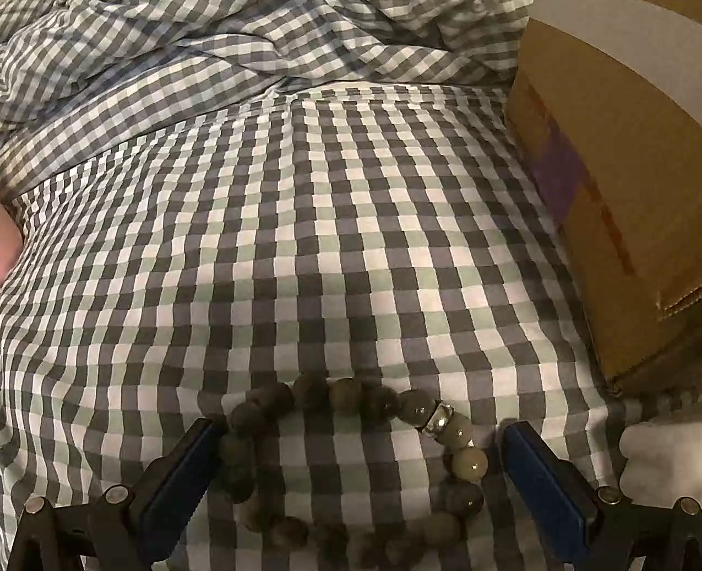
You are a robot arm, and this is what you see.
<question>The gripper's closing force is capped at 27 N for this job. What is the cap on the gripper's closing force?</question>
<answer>The closing force is capped at 27 N.</answer>
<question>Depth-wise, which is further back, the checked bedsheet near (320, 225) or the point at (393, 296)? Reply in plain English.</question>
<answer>The farther one is the checked bedsheet near (320, 225).</answer>
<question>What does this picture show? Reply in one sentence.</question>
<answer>A beaded bracelet lies on checked fabric between two gripper fingers, with a cardboard box off to the right.</answer>
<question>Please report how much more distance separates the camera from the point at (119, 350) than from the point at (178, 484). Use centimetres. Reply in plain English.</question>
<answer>Roughly 5.2 cm.</answer>
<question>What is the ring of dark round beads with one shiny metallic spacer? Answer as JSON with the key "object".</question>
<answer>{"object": "beaded bracelet"}</answer>
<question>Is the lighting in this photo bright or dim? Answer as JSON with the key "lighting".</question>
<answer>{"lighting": "dim"}</answer>
